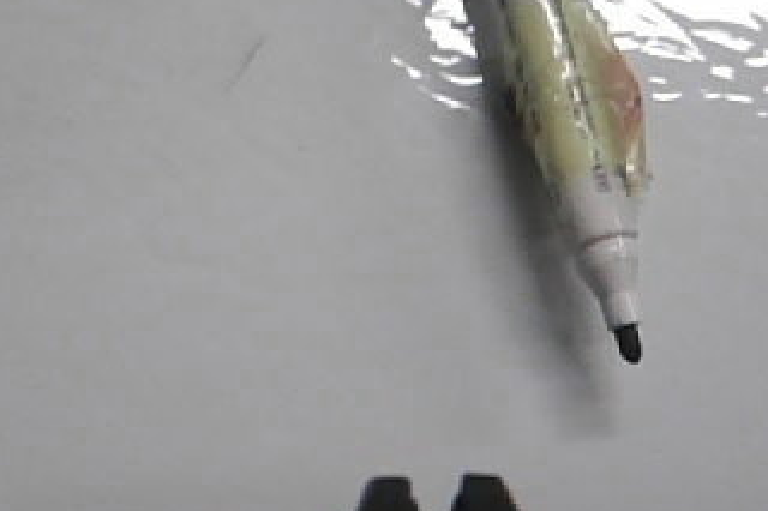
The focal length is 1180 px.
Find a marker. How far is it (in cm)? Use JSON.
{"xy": [572, 87], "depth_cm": 24.9}
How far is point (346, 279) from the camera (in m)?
0.261
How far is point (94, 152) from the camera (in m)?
0.268
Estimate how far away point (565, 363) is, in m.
0.256
